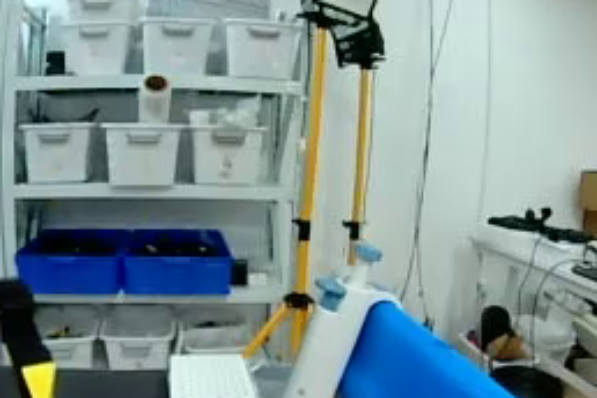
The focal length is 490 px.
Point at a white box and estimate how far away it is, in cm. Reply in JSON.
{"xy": [139, 146], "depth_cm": 167.7}
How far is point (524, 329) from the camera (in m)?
2.47
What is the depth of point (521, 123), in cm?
254.5
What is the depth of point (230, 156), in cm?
180.8
